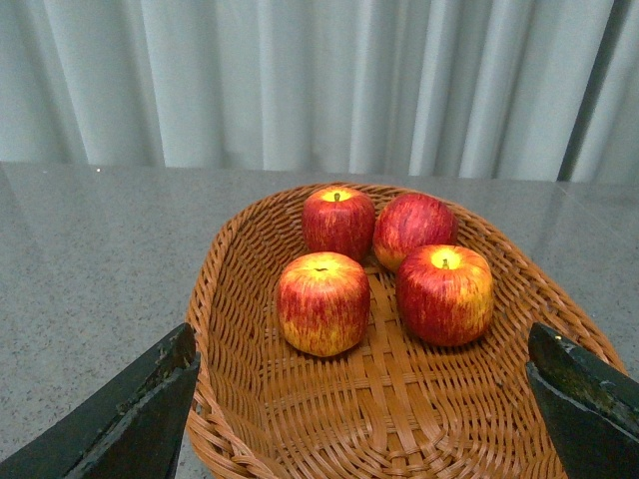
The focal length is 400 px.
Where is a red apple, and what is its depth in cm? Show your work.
Pixel: (337, 214)
Edge pixels: (302, 214), (374, 228)
Size in the image = √((374 - 302)² + (228 - 214)²) = 73 px
Physical size ≈ 6.4 cm
Distance from the camera = focal length × physical size / size in the image = 400 × 6.4 / 73 = 35.1 cm
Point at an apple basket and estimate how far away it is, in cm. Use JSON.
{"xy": [397, 406], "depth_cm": 24.7}
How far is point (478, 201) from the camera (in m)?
0.565
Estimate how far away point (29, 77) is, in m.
0.613
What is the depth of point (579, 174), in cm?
64.7
